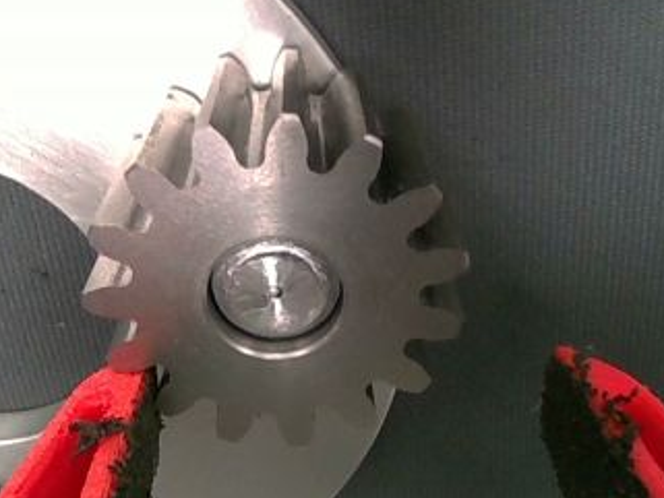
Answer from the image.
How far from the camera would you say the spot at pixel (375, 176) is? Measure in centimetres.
Roughly 8.3 centimetres from the viewpoint.

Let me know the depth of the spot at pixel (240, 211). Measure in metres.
About 0.082 metres.

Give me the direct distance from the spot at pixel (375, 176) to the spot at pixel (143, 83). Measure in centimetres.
Straight line: 3.8 centimetres.

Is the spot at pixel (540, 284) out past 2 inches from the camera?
Yes.

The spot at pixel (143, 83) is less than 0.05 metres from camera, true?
No.

